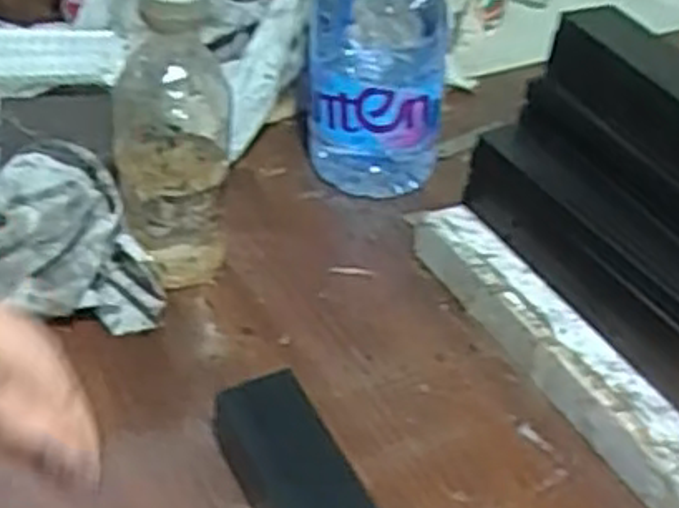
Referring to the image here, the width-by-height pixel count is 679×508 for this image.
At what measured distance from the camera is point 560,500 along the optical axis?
22.10 inches

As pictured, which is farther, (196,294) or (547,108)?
(196,294)

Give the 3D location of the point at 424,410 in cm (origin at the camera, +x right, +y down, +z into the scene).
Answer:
(5.3, 9.7, 60.6)

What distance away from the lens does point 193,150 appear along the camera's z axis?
627 millimetres

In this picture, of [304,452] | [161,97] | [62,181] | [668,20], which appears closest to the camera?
[304,452]

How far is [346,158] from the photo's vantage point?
2.480ft

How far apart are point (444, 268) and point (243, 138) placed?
0.196 m

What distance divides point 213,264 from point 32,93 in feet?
0.748

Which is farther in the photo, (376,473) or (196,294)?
(196,294)

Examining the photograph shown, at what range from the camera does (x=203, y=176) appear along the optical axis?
62.8 centimetres

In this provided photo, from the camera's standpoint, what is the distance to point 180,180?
0.634 m

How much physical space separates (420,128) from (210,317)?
0.686 feet

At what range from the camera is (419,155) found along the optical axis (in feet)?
2.483

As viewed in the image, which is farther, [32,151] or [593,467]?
[32,151]

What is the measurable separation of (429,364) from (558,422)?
0.091 m

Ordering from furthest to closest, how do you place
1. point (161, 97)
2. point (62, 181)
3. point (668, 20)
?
point (668, 20) → point (62, 181) → point (161, 97)

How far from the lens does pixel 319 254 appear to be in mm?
718

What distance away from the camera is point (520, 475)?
571 millimetres

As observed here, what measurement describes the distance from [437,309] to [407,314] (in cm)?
2.5

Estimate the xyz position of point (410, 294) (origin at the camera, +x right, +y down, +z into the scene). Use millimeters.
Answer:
(51, 29, 693)

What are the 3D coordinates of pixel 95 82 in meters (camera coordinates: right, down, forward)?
(-0.187, -0.132, 0.763)

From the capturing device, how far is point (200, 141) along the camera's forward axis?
63.2 cm

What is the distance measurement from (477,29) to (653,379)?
1.580ft
